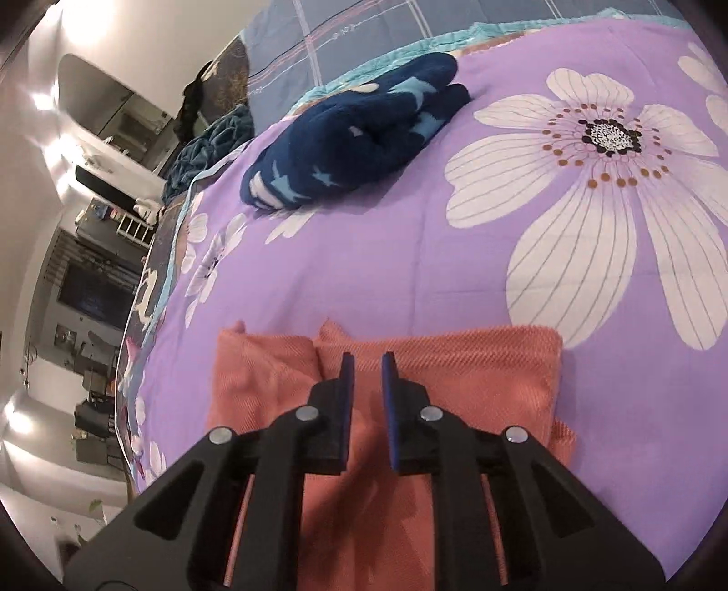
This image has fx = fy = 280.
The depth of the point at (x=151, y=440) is 39 cm.
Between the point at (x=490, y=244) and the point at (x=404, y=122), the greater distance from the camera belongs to the point at (x=404, y=122).
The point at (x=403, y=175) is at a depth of 20 cm.
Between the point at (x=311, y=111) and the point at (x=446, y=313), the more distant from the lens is the point at (x=311, y=111).
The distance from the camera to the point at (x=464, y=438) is 6 cm.
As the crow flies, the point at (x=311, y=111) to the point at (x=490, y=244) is 19 cm.
